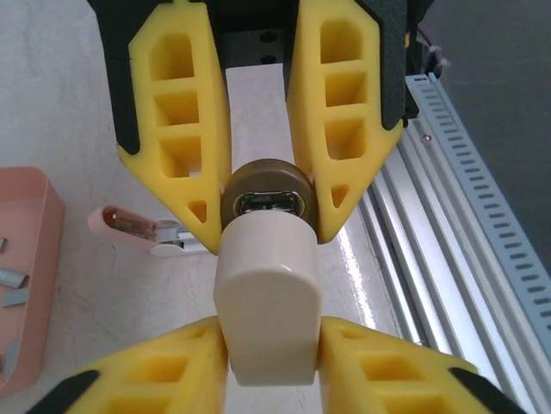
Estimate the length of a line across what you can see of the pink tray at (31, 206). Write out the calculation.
True size ≈ 17.4 cm
Edges: (31, 167), (31, 383)
Size in the image = 383 - 167 = 216 px
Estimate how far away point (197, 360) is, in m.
0.067
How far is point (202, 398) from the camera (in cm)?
6.3
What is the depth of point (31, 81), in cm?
39.5
